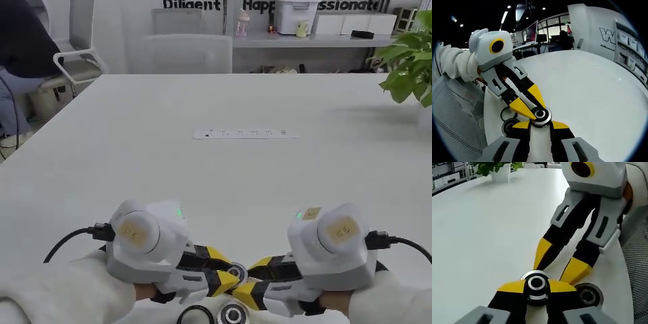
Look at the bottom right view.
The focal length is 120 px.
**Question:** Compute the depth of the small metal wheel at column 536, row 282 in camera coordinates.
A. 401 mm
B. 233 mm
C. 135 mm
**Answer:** C.

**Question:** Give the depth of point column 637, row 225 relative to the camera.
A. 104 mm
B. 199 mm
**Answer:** B.

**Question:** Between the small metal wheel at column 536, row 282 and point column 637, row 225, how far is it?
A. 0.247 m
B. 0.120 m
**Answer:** A.

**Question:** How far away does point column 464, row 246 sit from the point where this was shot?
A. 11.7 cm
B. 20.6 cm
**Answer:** B.

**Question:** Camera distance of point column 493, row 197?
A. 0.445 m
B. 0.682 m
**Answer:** A.

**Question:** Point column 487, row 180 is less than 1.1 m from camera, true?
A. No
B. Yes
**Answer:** B.

